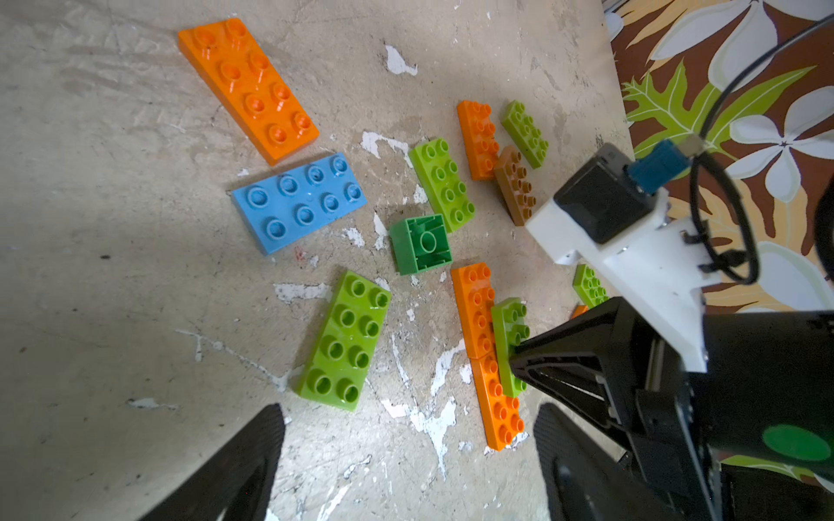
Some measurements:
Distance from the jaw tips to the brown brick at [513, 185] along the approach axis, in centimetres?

~19.2 centimetres

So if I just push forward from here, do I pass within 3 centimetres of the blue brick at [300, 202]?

No

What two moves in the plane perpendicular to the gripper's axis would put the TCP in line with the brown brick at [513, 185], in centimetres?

Right by 8.8 centimetres, up by 2.4 centimetres

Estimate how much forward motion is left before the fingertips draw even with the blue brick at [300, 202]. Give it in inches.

~3.3 inches

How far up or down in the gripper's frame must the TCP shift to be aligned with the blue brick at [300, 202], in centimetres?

Up by 4.3 centimetres

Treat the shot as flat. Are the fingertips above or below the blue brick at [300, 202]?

Below

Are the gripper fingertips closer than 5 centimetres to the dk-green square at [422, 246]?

No

